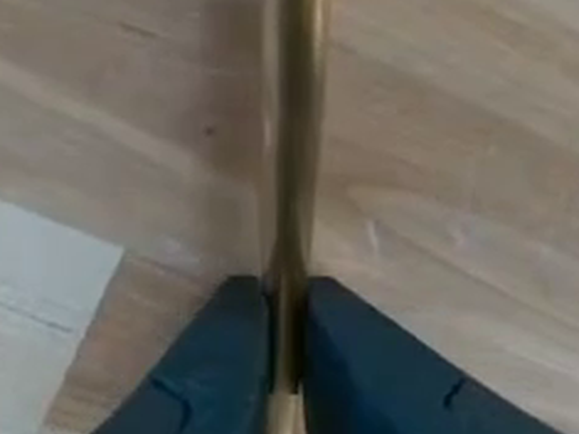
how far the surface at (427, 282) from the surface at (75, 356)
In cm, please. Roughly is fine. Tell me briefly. Estimated: 5 cm.
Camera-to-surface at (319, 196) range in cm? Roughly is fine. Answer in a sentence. I'd estimate 11 cm.
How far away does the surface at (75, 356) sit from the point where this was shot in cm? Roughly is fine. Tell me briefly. Looks like 12 cm.
